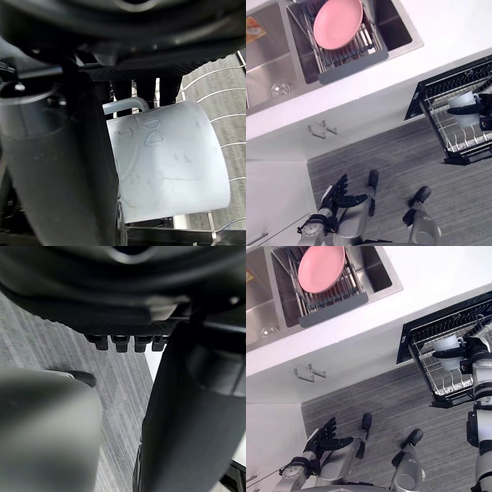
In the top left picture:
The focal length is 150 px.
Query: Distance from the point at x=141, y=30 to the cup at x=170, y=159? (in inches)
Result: 2.5
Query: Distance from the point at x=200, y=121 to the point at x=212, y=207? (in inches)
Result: 1.9
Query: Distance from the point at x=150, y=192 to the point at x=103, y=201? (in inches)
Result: 1.2
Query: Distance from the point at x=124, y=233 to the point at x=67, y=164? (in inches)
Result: 2.4
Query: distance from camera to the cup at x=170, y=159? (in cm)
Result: 8.4
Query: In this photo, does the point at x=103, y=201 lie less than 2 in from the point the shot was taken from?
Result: Nope.
